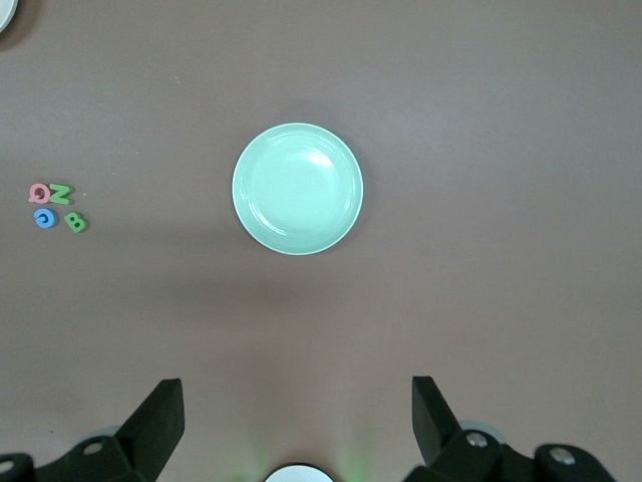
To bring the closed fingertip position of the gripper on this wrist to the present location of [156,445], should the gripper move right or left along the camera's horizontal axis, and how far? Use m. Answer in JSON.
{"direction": "left", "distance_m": 0.044}

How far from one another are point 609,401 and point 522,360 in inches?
6.71

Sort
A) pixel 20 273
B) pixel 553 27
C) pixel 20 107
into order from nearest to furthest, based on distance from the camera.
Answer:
pixel 553 27 < pixel 20 107 < pixel 20 273

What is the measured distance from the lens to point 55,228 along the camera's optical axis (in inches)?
24.94

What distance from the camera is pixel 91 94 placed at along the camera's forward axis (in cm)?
59.3

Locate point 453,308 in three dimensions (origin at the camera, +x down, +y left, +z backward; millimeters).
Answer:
(109, -215, -637)

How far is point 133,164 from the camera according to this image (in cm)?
61.0

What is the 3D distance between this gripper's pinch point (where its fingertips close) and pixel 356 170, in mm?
452

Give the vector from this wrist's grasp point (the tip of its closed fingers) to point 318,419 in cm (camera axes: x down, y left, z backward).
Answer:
(25.2, -0.2, -51.9)

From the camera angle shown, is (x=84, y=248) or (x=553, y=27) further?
(x=84, y=248)

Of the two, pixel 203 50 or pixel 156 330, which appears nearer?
pixel 203 50

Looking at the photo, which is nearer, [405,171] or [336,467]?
[405,171]

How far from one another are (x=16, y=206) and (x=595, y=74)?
0.923m

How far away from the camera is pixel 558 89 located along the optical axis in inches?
22.44

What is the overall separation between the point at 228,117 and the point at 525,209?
1.581 feet

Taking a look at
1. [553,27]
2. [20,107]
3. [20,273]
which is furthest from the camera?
[20,273]

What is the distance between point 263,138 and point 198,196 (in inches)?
5.61

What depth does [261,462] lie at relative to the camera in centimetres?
70.2

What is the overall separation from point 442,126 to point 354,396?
0.468 m

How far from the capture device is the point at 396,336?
0.649 metres

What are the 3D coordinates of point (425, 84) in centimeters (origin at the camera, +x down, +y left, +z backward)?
(-23.5, -15.3, -57.5)

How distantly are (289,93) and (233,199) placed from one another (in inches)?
7.22

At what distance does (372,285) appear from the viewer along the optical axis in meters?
0.634

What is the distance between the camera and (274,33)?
22.40 inches

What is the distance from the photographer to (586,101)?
22.51 inches

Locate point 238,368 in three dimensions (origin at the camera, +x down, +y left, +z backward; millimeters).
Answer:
(216, 147, -669)

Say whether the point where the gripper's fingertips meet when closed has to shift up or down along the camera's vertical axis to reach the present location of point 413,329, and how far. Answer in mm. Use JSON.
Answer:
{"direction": "down", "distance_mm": 85}
